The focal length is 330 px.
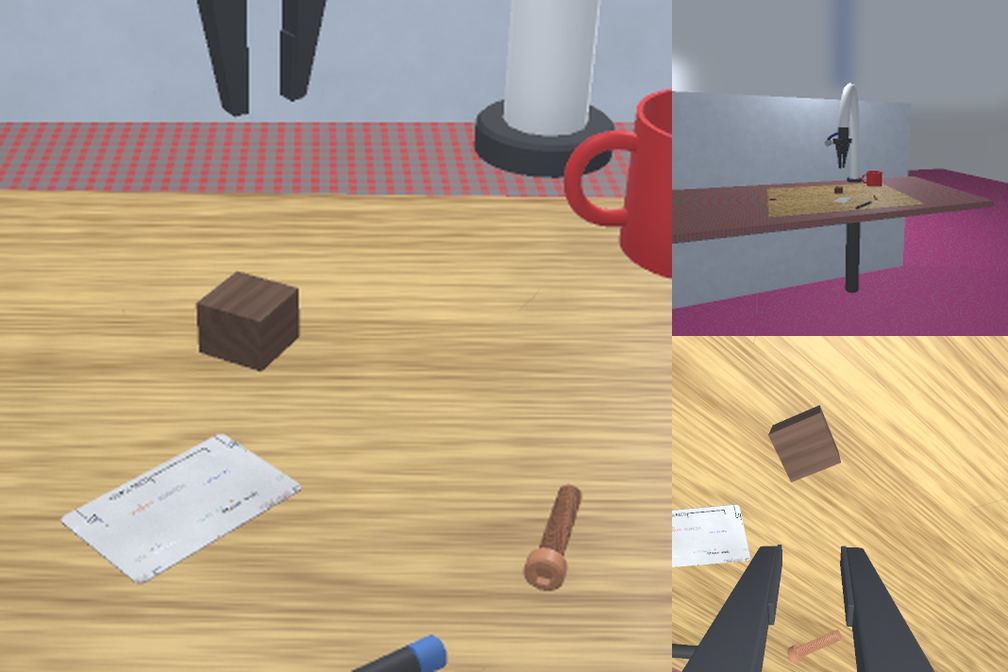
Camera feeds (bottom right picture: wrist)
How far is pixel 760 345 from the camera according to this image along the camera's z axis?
0.683ft

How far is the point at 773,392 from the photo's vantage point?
22.2 centimetres

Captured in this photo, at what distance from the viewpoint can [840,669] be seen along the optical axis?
0.348m

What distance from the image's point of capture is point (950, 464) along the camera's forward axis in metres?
0.257

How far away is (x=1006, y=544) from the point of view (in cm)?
29.3

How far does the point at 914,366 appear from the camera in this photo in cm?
22.3

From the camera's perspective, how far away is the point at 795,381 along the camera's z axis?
22.0cm

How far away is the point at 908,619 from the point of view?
32.4 cm

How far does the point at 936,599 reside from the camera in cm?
31.5
